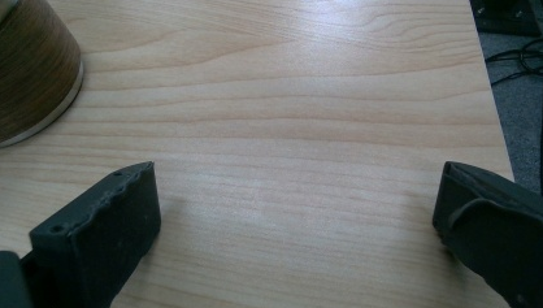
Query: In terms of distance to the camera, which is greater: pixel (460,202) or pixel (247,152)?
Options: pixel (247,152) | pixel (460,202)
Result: pixel (247,152)
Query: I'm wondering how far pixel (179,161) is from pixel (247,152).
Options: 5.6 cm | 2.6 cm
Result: 2.6 cm
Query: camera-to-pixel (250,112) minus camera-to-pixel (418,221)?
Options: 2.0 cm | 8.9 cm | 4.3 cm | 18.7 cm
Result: 2.0 cm
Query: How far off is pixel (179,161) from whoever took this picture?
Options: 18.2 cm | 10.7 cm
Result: 10.7 cm
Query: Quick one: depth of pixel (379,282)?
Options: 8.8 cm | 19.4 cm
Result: 8.8 cm
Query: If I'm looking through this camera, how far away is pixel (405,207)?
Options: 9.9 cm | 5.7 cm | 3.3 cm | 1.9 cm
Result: 9.9 cm
